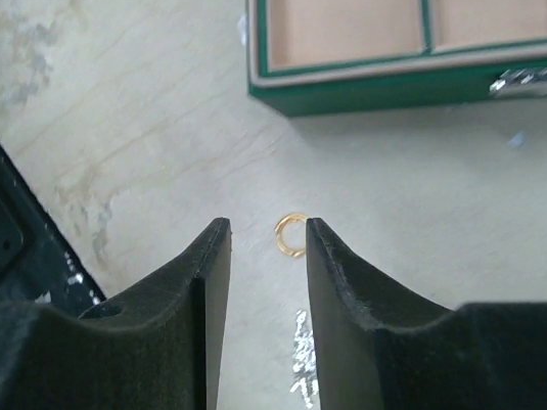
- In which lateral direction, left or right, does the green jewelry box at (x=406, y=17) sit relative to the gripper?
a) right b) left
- a)
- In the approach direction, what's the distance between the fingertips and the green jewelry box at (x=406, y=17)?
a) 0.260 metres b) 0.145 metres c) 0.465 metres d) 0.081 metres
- d)
